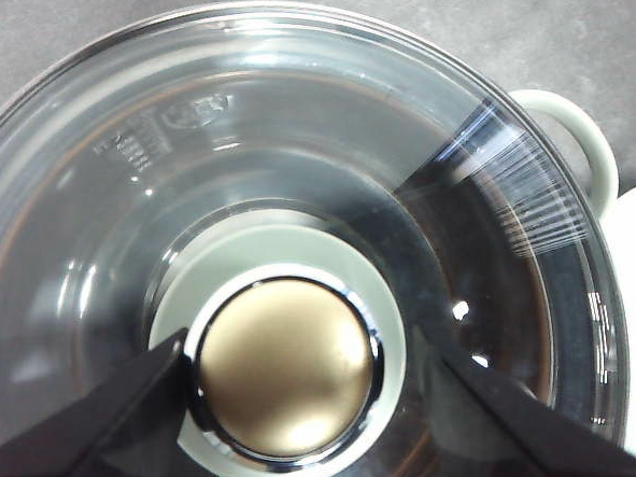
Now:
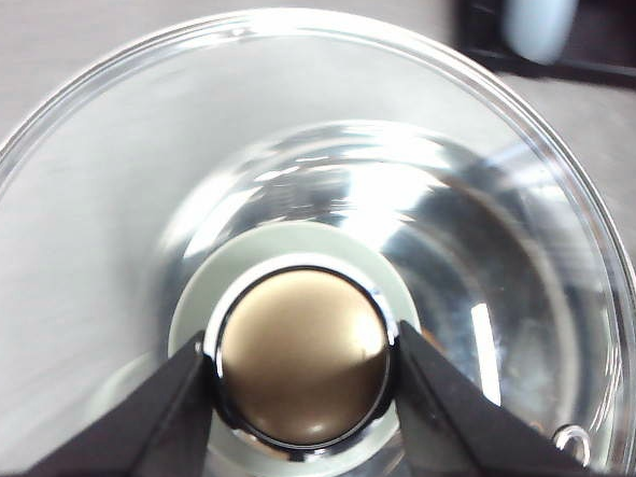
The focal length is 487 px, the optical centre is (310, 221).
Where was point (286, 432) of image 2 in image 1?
moved
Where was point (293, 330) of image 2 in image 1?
moved
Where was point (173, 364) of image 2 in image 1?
on the gripper
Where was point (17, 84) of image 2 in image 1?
out of view
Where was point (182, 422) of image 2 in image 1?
on the gripper
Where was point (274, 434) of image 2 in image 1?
moved
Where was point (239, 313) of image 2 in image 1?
moved
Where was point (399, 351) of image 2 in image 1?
on the gripper
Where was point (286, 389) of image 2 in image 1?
moved
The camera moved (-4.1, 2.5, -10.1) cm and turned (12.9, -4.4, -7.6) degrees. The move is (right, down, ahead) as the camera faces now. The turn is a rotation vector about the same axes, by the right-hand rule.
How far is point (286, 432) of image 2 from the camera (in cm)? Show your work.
Match in image 1: it moved, so can't triangulate
Depth by eye: about 10.6 cm
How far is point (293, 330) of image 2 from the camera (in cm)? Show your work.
Match in image 1: it moved, so can't triangulate
Depth by eye: about 11.0 cm
